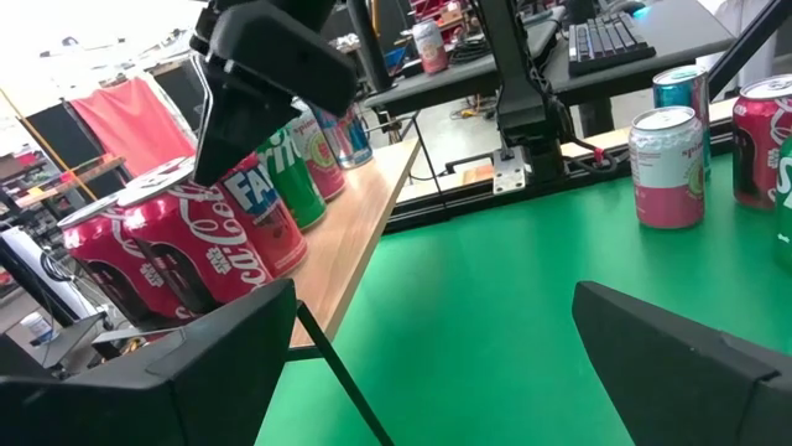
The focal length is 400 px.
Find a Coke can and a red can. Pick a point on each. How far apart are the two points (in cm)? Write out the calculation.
Coke can: at (100, 245), depth ≈ 28.2 cm
Red can: at (762, 105), depth ≈ 36.7 cm
Gap across the image ≈ 56.2 cm
Depth gap = 36.7 - 28.2 = 8.5 cm
Total distance = sqrt(gap across the image^2 + depth gap^2) = sqrt(56.2^2 + 8.5^2) = 56.8 cm
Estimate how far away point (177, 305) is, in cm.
31.1
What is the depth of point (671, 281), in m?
0.383
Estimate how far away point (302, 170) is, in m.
0.418
